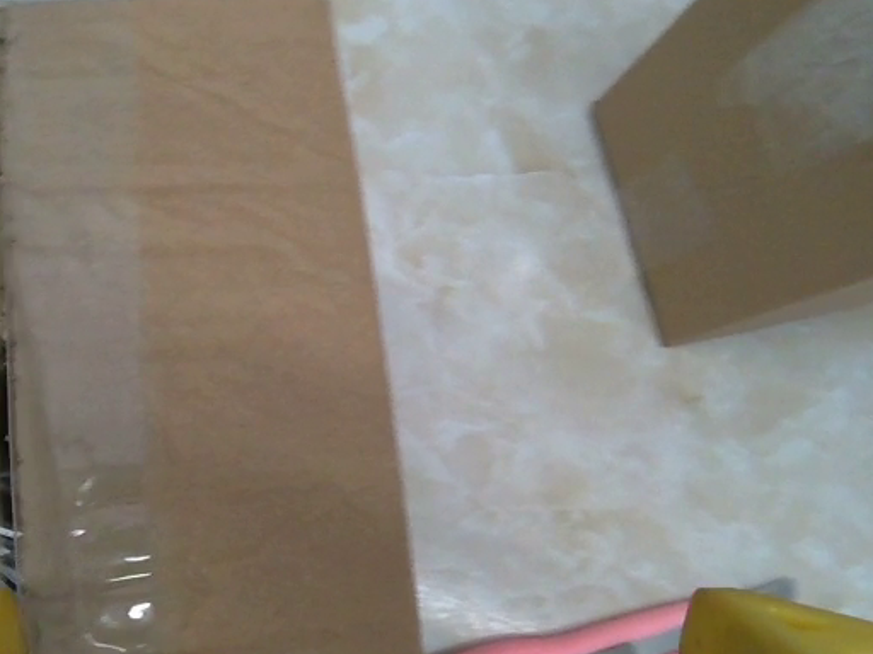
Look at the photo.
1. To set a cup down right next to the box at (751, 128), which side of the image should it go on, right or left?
right
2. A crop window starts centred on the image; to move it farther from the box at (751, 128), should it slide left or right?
left
